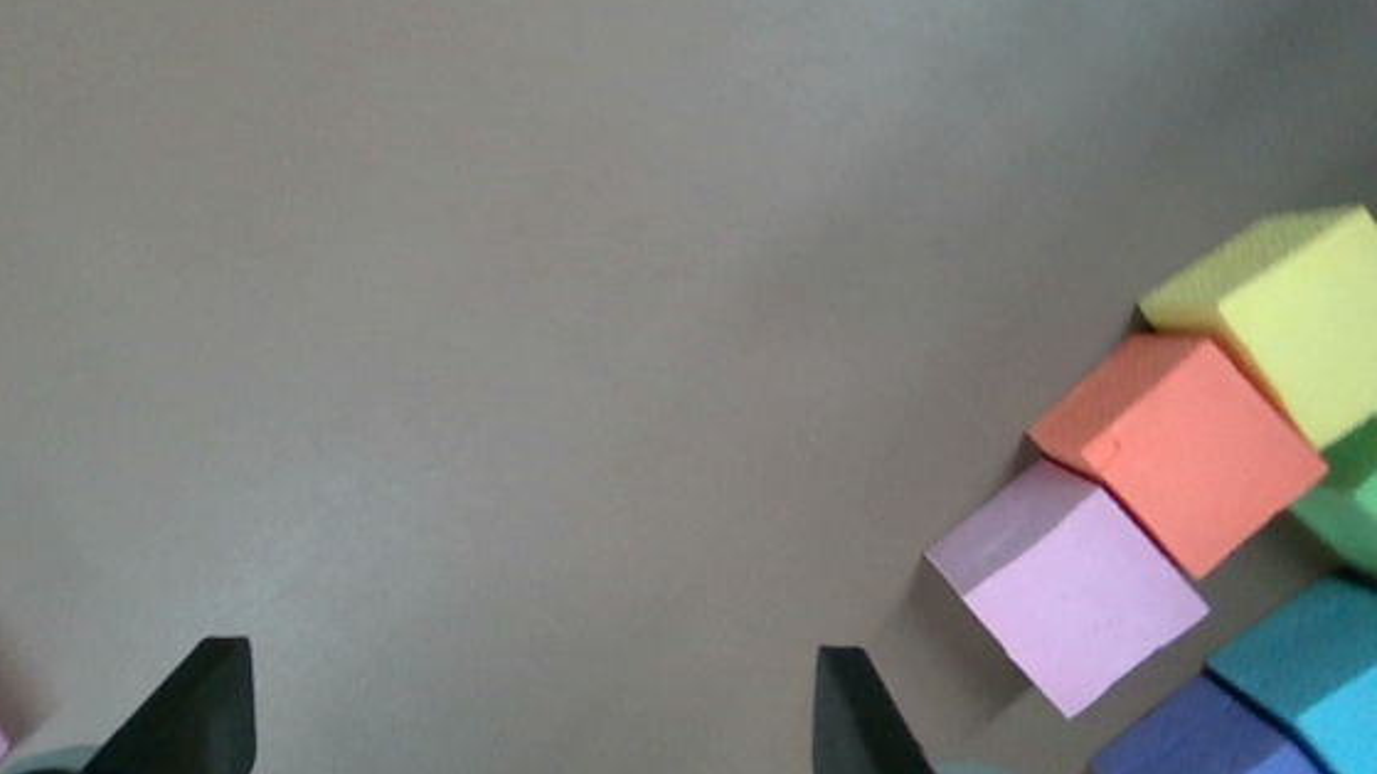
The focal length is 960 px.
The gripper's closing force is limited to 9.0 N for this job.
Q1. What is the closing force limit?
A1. The closing force limit is 9.0 N.

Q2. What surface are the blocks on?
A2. The blocks are on a plain, smooth grey surface.

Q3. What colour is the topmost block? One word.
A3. Yellow

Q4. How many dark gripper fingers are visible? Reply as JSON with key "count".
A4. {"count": 2}

Q5. How far should the jaws open to grab the pink cube near [1067, 587] (cm)? Round it.
A5. 6

Q6. The pink cube near [1067, 587] — depth (cm)? Round it.
A6. 34

